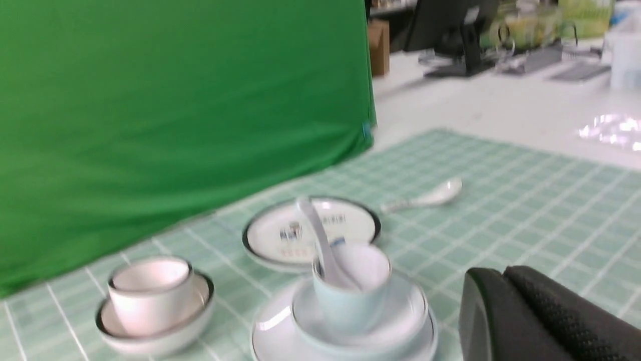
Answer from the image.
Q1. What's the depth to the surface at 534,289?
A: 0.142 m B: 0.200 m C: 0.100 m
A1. C: 0.100 m

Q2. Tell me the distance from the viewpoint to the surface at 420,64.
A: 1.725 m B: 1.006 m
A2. A: 1.725 m

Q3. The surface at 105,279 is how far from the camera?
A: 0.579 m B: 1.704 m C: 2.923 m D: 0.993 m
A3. A: 0.579 m

